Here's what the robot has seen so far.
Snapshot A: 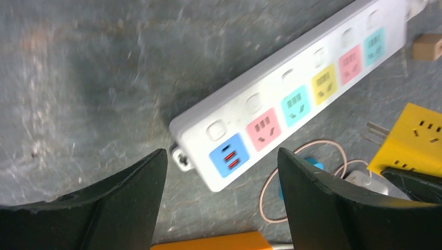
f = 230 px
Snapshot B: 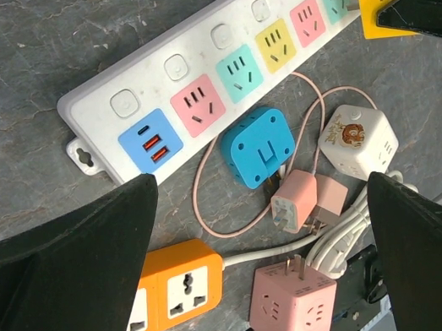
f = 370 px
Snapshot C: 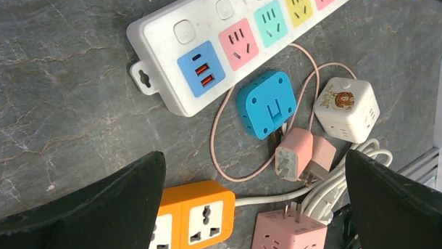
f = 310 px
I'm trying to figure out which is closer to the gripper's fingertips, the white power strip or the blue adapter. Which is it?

white power strip

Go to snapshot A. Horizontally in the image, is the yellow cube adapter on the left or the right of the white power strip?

right

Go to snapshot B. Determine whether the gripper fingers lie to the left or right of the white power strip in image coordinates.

right

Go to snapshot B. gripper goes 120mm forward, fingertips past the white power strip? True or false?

True.

